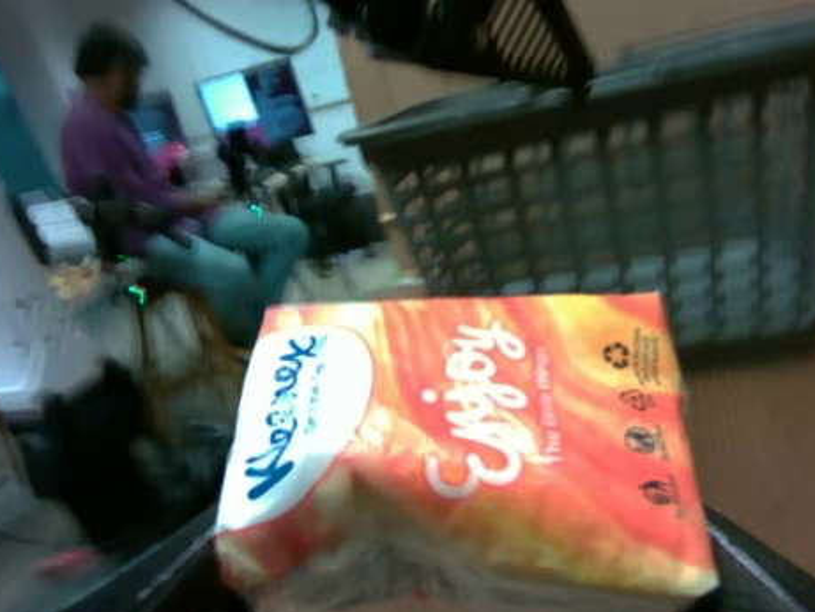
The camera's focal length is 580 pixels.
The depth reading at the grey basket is 440 millimetres.
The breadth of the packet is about 47 millimetres.
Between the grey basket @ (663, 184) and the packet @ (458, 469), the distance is 411 millimetres.
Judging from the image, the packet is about 67 millimetres long.
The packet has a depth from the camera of 80 millimetres.
